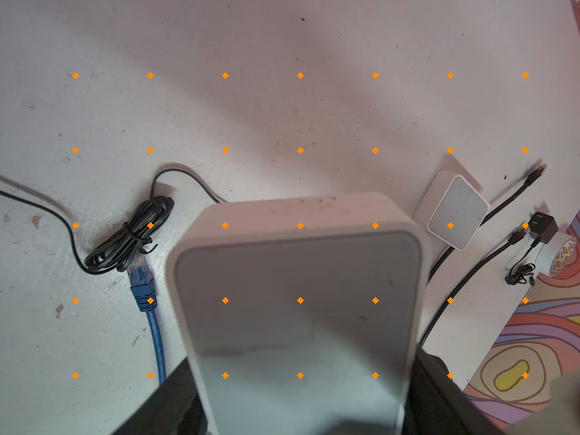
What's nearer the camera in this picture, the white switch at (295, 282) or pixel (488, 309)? The white switch at (295, 282).
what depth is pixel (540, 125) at 32.7 cm.
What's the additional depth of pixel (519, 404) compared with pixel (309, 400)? 45.0 cm.
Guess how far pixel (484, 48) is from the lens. 24.2 cm.
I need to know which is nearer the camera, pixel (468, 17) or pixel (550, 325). Pixel (468, 17).
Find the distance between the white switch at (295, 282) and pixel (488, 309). 59.6 cm.
